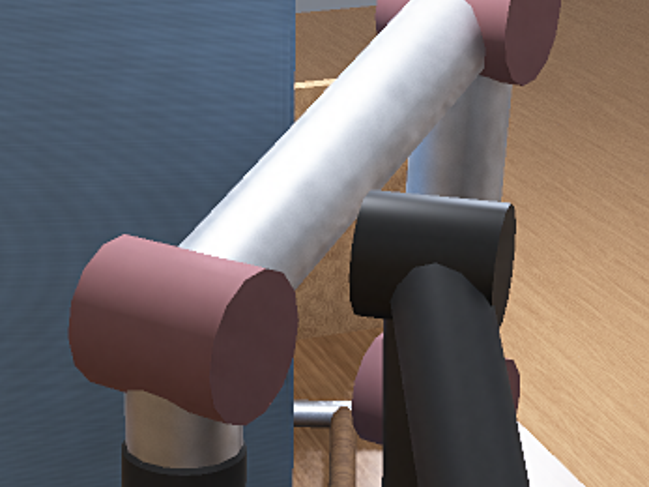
Please determine how far apart the spot at pixel (17, 384) and the spot at pixel (32, 272) are. [centimetres] A rough figure will do. Leave out the unit.
Answer:
9
How distant is the spot at pixel (373, 369) from the spot at pixel (272, 105)? [centimetres] A rough figure will do. Leave out the unit.
Answer:
23
distance from camera to the spot at pixel (249, 427)? [centimetres] A rough figure will do. Leave out the unit.
Answer:
113
